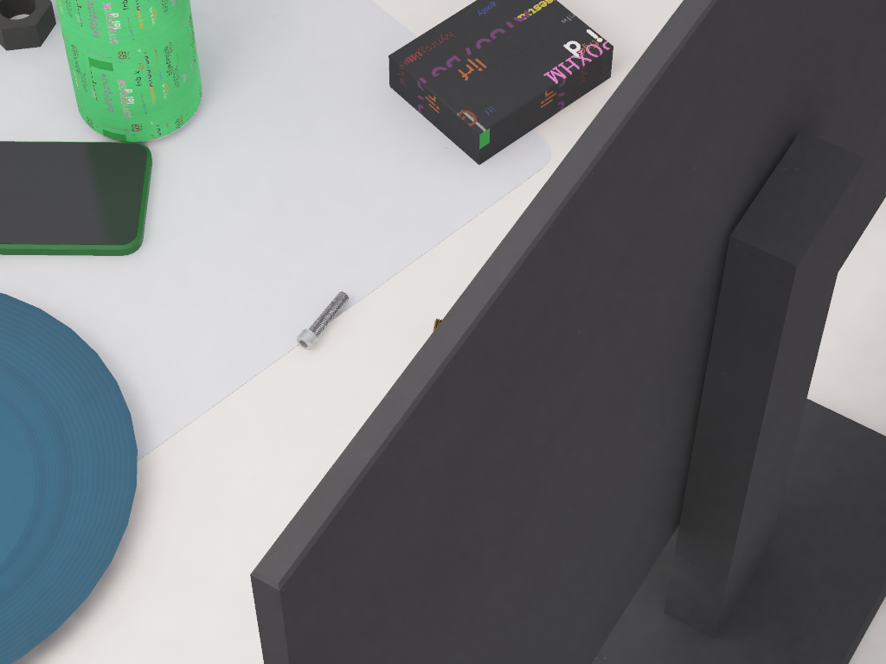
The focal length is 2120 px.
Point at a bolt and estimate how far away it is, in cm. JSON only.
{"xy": [321, 322], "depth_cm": 103.3}
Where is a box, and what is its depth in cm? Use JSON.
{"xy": [499, 71], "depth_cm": 110.3}
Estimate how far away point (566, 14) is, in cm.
112.7
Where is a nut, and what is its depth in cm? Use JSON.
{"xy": [25, 27], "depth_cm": 113.5}
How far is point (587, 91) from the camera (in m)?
1.127
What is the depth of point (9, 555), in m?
0.961
